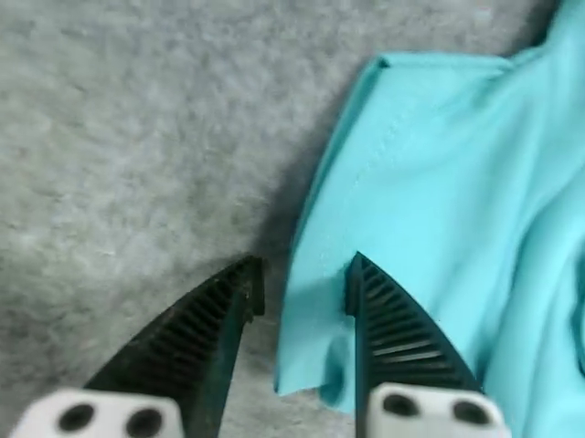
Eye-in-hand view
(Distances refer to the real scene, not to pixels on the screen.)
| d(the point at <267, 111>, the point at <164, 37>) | 2.8 cm. |
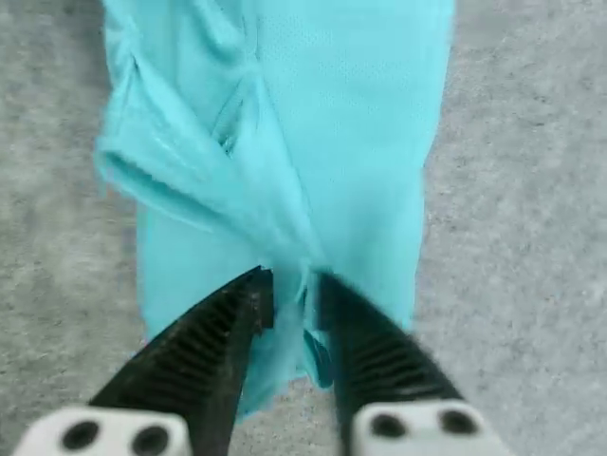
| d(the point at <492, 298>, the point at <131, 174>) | 19.4 cm. |
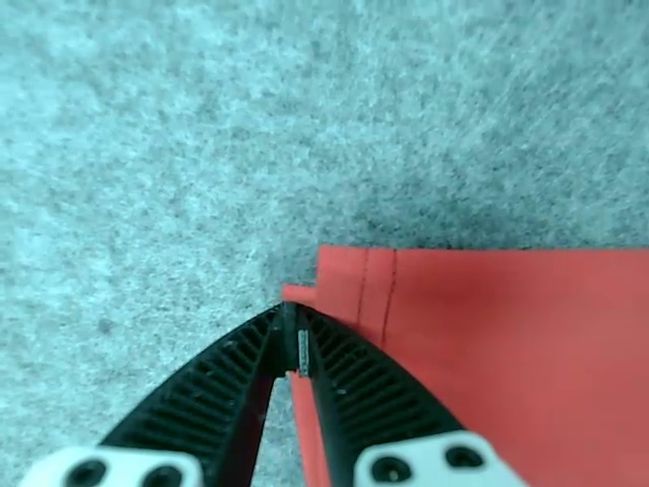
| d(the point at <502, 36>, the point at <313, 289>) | 6.9 cm. |
